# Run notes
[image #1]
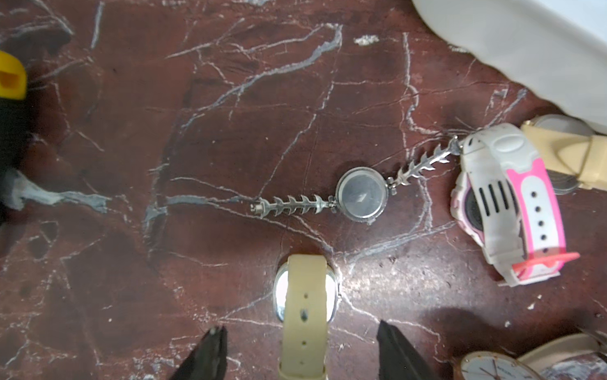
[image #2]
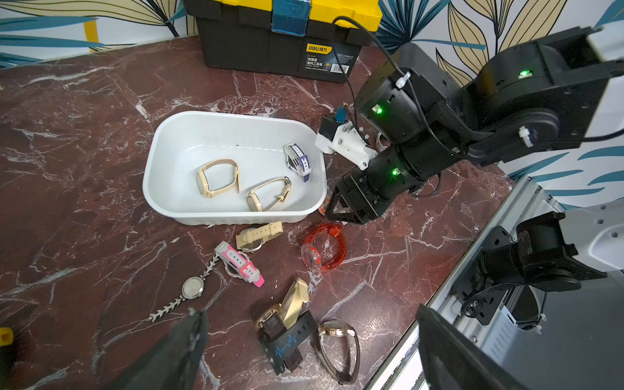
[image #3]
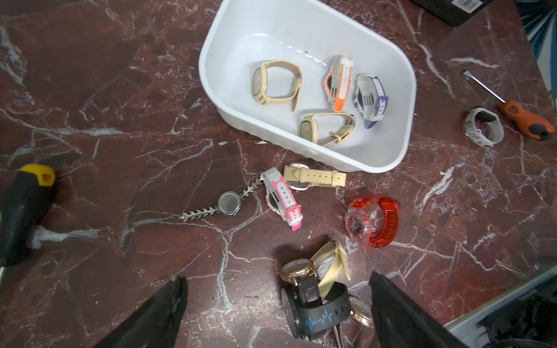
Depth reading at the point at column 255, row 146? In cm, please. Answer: 25.6 centimeters.
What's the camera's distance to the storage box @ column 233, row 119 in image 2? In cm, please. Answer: 35.4 centimeters.
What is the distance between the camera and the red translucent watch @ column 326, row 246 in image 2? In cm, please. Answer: 36.5 centimeters.
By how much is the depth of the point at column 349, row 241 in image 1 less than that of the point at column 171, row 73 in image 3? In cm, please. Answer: 9.5 centimeters.
